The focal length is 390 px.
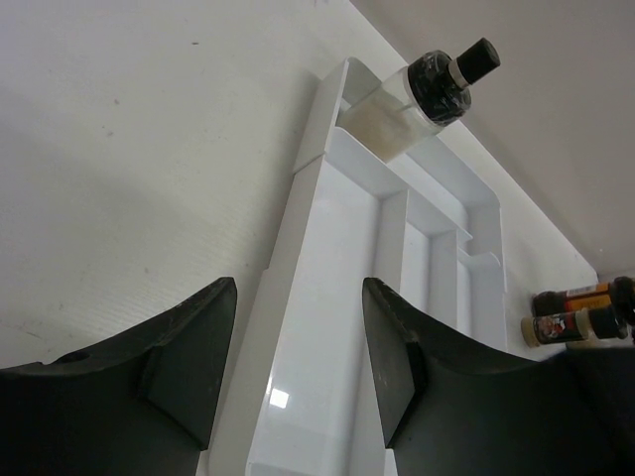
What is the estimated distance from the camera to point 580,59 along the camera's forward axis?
49.2cm

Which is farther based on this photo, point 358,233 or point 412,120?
point 358,233

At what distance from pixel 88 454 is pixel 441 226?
38.1 centimetres

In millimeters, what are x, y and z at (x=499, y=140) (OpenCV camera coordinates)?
(308, -168, 625)

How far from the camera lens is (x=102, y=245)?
21.1 cm

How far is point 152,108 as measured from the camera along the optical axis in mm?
256

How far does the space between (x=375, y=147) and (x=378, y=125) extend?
2.1 cm

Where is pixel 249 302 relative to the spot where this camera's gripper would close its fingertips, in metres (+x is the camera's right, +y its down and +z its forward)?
(-0.036, 0.023, 0.109)

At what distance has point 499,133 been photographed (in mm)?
614

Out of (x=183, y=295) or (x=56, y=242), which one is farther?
(x=183, y=295)

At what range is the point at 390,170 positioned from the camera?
342mm

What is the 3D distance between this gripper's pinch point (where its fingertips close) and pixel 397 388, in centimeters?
6.5

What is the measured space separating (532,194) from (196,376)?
2.467ft

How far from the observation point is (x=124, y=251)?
0.713 ft

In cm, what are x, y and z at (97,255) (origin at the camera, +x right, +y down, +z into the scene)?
(-11.5, 0.6, 20.8)

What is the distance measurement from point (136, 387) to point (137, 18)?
0.941ft

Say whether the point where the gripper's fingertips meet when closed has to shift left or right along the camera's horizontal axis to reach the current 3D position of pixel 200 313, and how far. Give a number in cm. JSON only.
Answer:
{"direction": "left", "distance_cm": 2.6}

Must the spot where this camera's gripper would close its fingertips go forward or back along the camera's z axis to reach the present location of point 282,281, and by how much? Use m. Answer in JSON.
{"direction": "forward", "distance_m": 0.094}

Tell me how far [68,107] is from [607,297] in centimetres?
59.5

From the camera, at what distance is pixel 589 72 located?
19.79 inches

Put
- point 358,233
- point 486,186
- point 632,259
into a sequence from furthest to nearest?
point 632,259
point 486,186
point 358,233

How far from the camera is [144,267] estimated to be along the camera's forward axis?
22.1cm

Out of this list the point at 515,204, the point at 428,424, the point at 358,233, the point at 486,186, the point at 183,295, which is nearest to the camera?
the point at 428,424

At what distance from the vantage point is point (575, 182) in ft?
2.160

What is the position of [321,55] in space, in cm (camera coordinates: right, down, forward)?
(1.2, -19.7, 40.2)

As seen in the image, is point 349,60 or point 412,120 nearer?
point 412,120

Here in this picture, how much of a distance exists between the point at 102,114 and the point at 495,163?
1.920ft
